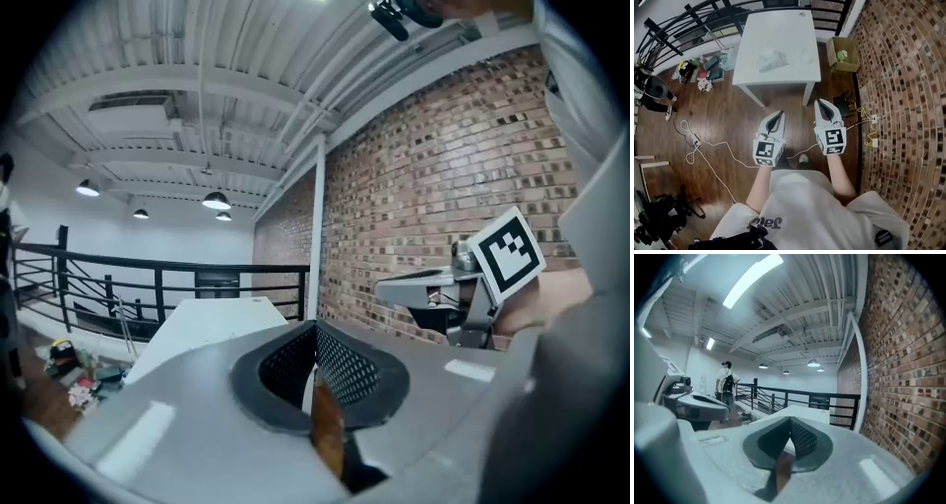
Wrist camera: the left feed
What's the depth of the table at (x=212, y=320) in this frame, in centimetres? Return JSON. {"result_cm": 64.6}
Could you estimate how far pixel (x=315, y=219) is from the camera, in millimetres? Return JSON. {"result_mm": 1546}
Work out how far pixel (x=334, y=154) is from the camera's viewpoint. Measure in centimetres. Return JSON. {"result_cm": 161.8}
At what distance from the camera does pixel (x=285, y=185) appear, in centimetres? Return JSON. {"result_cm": 312.7}
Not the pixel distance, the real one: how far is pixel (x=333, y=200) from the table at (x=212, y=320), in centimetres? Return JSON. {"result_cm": 151.1}
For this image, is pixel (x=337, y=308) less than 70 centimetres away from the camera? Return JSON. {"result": false}
